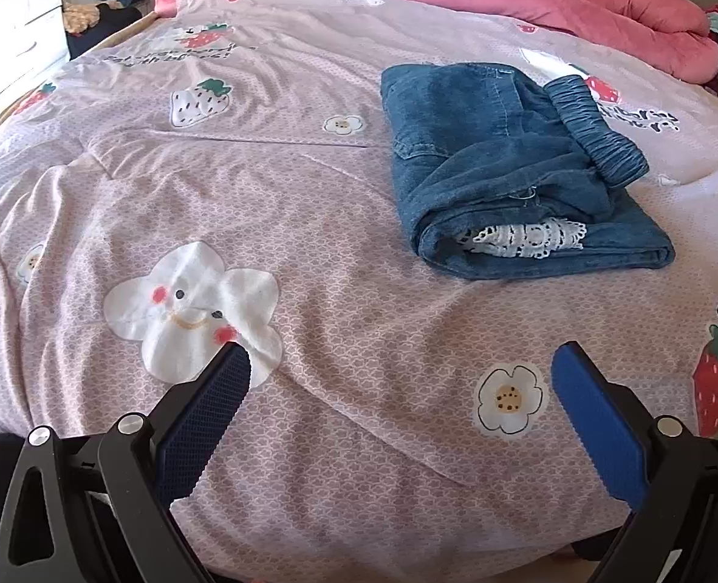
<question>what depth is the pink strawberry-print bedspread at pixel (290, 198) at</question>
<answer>The camera is separated from the pink strawberry-print bedspread at pixel (290, 198) by 214 millimetres.</answer>
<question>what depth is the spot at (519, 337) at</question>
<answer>The camera is separated from the spot at (519, 337) by 162 millimetres.</answer>
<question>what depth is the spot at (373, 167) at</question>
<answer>The camera is separated from the spot at (373, 167) by 238 millimetres.</answer>
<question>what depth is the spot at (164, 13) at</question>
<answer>The camera is separated from the spot at (164, 13) by 628 millimetres.</answer>
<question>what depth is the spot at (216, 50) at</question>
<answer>The camera is separated from the spot at (216, 50) by 395 millimetres.</answer>
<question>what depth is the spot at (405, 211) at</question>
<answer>The camera is separated from the spot at (405, 211) by 172 millimetres.</answer>
